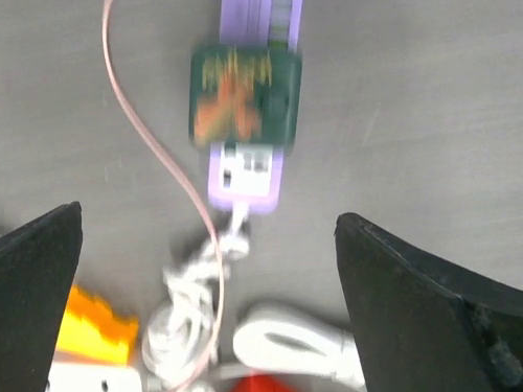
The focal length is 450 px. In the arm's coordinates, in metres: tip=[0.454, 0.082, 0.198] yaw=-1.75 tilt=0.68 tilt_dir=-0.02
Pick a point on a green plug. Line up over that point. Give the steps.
Green plug: pixel (246, 108)
Where the gripper would land: (243, 138)
Error right in the image ≈ 0.007 m
Error up in the image ≈ 0.029 m
Image right, in the arm's axes = (cos(yaw), sin(yaw)) = (cos(-1.75), sin(-1.75)) = (-0.178, -0.984)
Image up, in the arm's axes = (-sin(yaw), cos(yaw)) = (0.984, -0.178)
Move = error right × image right + error up × image up = 0.007 × (-0.178, -0.984) + 0.029 × (0.984, -0.178) = (0.027, -0.012) m
New position = tip + move = (0.454, 0.082) + (0.027, -0.012) = (0.481, 0.070) m
Length of the move = √(0.027² + (-0.012)²) = 0.030 m
Already lined up (within 0.02 m)? 0.030 ≥ 0.02, so no
